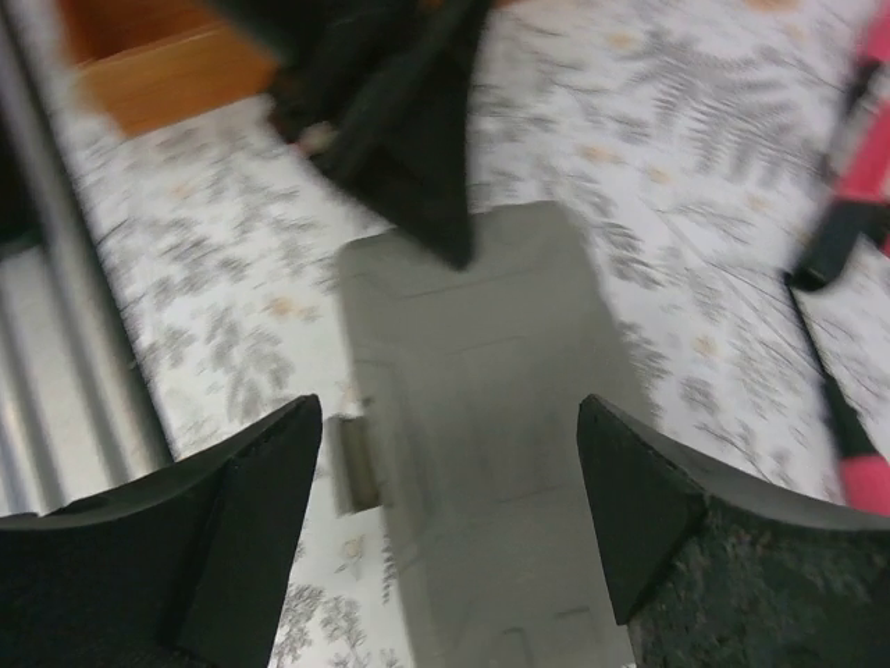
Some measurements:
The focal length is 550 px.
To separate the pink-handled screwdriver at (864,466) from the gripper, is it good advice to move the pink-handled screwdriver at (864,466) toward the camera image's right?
Yes.
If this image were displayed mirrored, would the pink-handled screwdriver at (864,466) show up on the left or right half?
Left.
